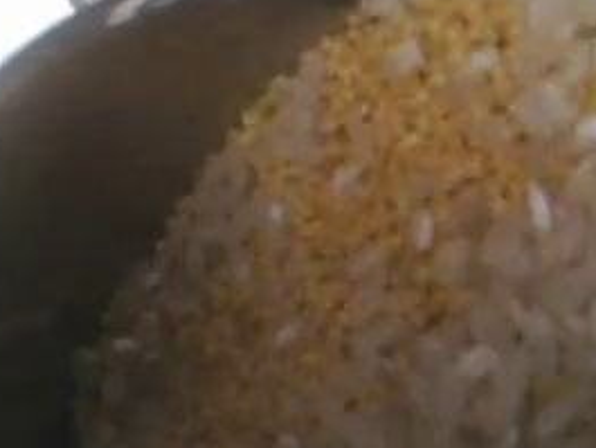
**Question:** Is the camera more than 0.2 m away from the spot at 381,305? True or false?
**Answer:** false

